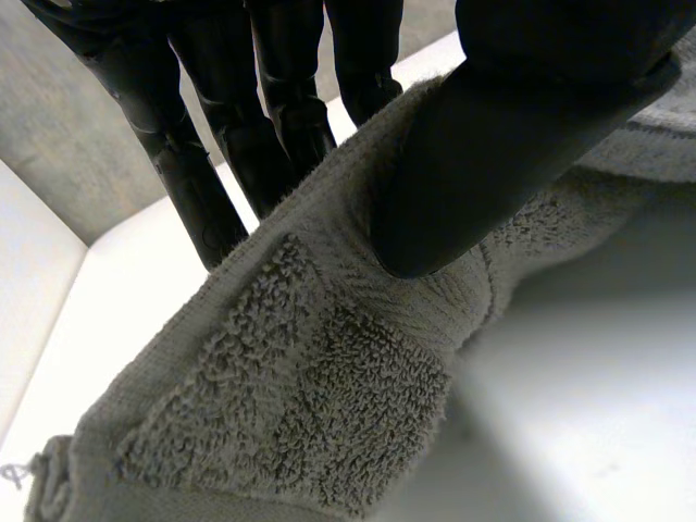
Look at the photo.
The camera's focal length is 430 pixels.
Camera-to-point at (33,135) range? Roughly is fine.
Approximately 58cm.

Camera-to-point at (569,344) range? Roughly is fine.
Approximately 19cm.

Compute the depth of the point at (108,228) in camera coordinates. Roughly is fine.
Approximately 67cm.

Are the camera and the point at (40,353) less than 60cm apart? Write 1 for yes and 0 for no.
1

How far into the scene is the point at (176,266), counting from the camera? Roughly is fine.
Approximately 44cm.

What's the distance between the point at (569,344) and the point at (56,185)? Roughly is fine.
Approximately 69cm.

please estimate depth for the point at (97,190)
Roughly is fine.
Approximately 64cm.

